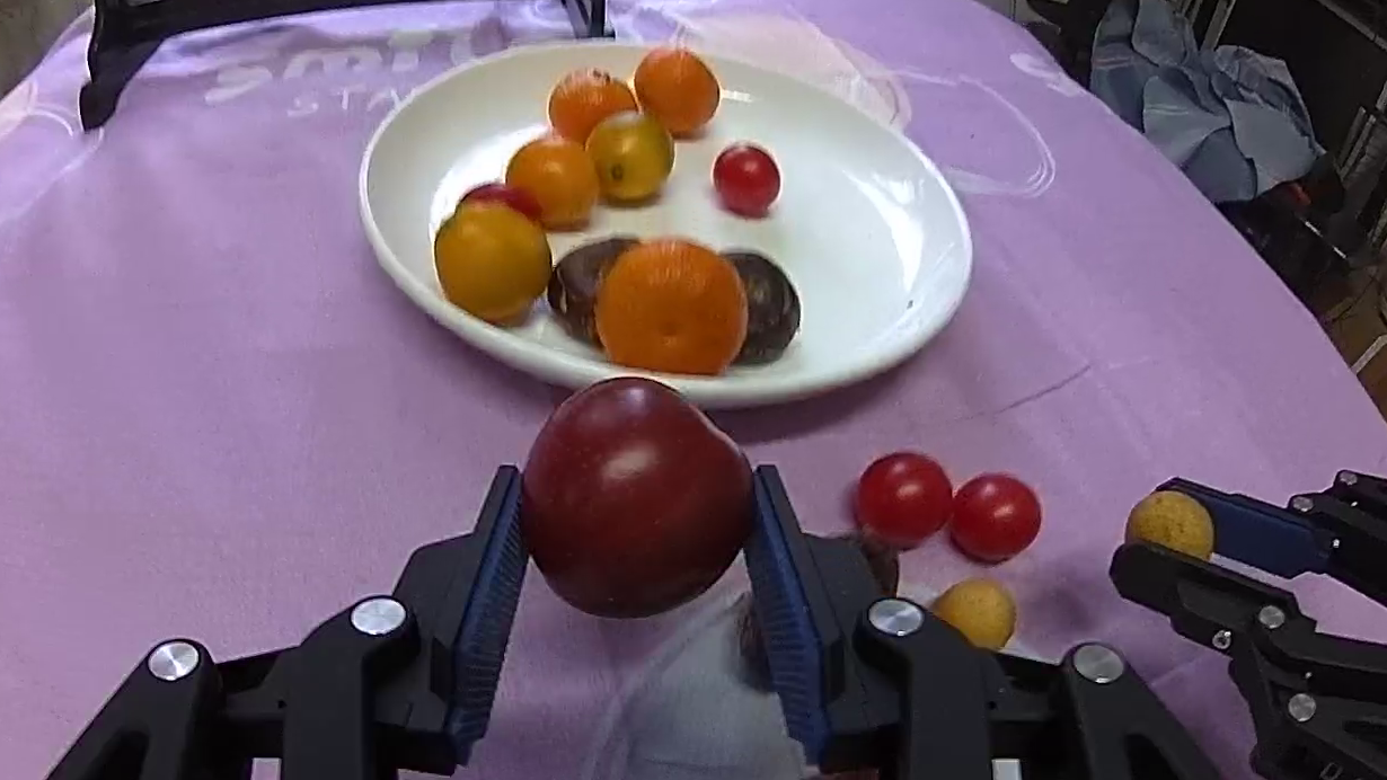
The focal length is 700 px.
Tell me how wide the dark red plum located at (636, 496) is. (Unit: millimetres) 37 mm
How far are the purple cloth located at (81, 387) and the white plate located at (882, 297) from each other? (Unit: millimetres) 316 mm
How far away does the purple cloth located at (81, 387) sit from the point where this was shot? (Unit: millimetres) 198 mm
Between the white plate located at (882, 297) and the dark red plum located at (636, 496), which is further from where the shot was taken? the white plate
